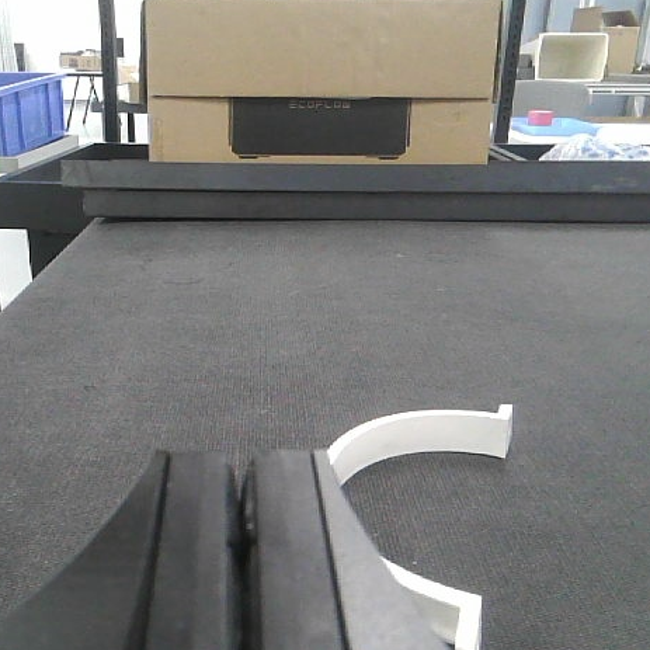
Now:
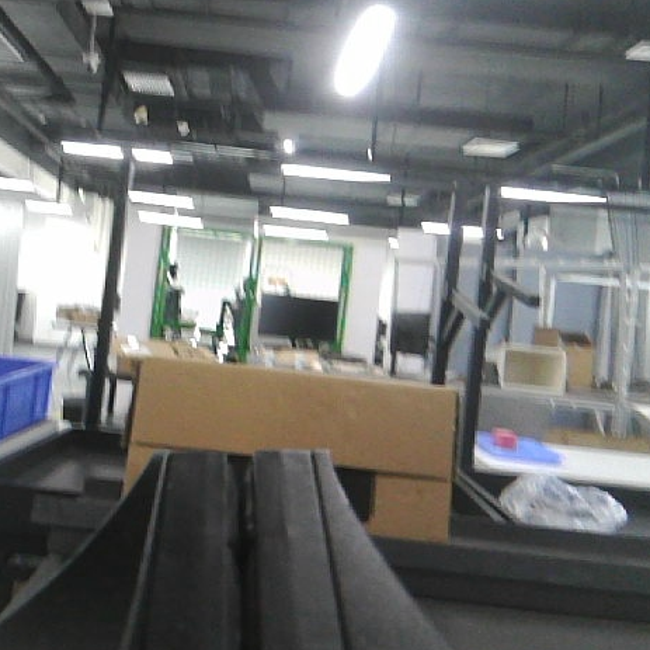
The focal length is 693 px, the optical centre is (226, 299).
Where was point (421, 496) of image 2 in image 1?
[460, 119]
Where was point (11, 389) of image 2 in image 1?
[22, 97]
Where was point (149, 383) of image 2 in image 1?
[156, 28]
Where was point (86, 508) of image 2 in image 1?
[116, 168]
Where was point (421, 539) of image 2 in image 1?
[458, 164]
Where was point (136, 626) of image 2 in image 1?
on the gripper
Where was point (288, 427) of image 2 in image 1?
[315, 61]
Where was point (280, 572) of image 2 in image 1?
on the gripper
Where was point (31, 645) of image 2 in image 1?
on the gripper
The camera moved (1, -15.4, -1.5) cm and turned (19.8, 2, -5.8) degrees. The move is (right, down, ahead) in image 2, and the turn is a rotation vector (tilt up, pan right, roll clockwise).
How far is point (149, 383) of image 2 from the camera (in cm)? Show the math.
Same point in image 1: (156, 28)
Lens distortion: small
With the camera's turn undone = (156, 28) rotated by (-19.8, -2, 5.8) degrees = (151, 273)
Parallax in y = 273 - 383 = -110 px
Pixels from centre = 273 - 299 = -26 px
Depth = (focal length * move down - pixels from centre * move ahead) / parallax = (693 * (-15.4) - (-26) * (-1.5)) / (-110) = (-10672.2 - 39) / (-110) = -10711.2 / (-110) = 97.4 cm
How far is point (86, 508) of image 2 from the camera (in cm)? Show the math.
Same point in image 1: (116, 168)
Lens distortion: small
With the camera's turn undone = (116, 168) rotated by (-19.8, -2, 5.8) degrees = (93, 398)
Parallax in y = 398 - 508 = -110 px
Pixels from centre = 398 - 299 = 99 px
Depth = (focal length * move down - pixels from centre * move ahead) / parallax = (693 * (-15.4) - 99 * (-1.5)) / (-110) = (-10672.2 - (-148.5)) / (-110) = -10523.7 / (-110) = 95.7 cm
